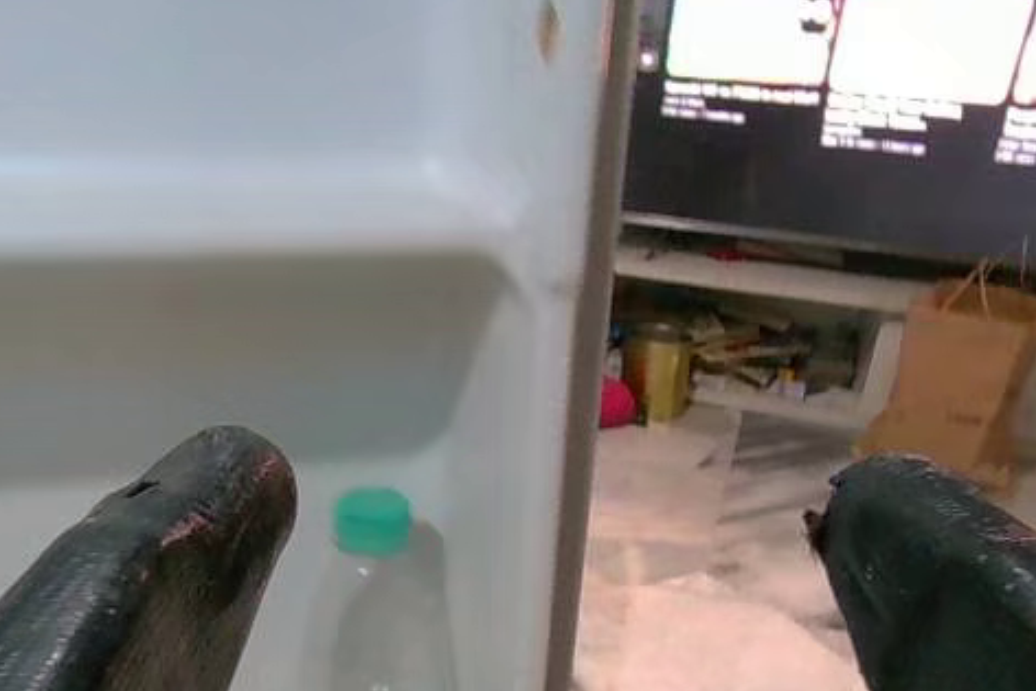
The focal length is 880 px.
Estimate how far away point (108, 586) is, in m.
0.07
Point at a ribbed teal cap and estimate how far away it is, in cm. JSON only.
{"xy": [369, 518], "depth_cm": 34.8}
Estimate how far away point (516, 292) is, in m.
0.30
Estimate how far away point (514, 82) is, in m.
0.28
